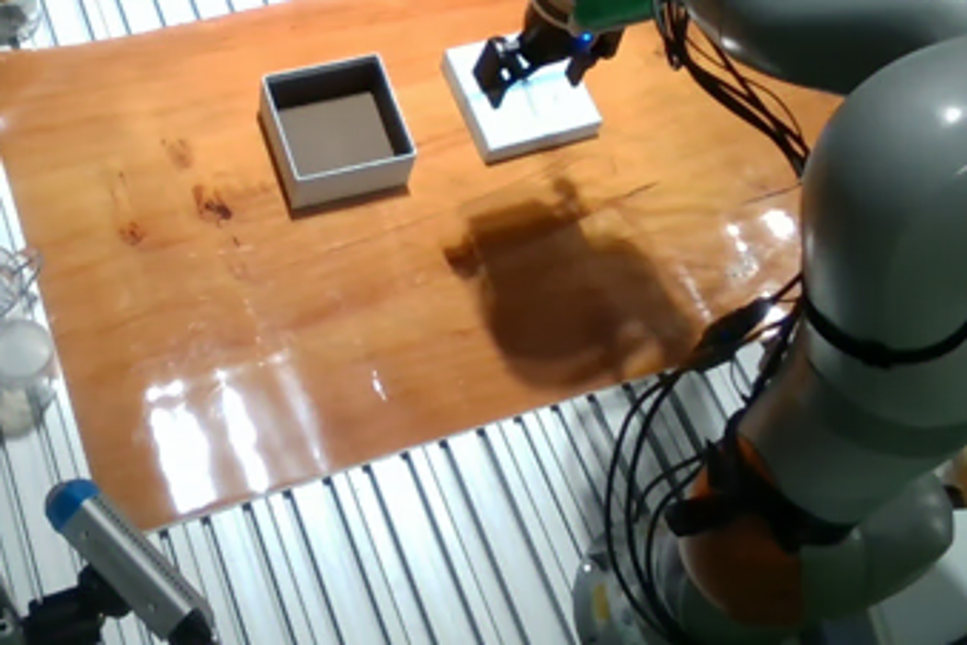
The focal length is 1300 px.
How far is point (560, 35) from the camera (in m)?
1.204
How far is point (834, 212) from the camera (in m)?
0.744
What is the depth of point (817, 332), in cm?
86.2
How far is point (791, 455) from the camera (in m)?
0.910
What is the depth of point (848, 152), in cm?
73.1
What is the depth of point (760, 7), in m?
0.845
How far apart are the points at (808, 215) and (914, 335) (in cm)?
9.7
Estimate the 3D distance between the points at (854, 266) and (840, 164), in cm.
6.3
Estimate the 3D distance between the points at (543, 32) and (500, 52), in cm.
4.6
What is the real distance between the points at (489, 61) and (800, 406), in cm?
49.2
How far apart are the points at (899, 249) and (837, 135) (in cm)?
7.3
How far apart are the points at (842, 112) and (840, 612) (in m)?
0.418
